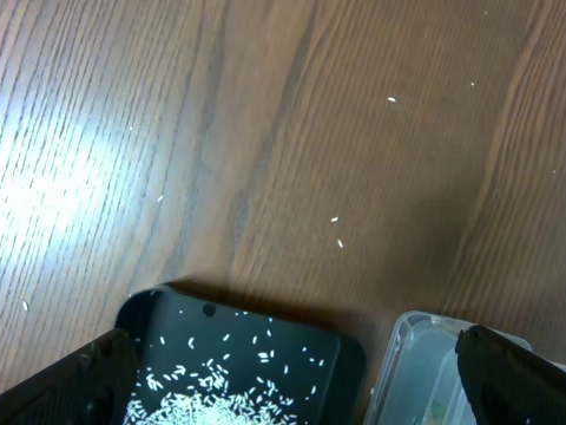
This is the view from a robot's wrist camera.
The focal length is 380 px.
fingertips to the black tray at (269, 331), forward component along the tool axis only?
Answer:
The black tray at (269, 331): 17.3 centimetres.
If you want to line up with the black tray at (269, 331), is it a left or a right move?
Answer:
Easy: left.
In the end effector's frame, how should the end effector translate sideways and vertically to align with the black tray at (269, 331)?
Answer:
Move the gripper 2.0 centimetres left and 15.6 centimetres down.
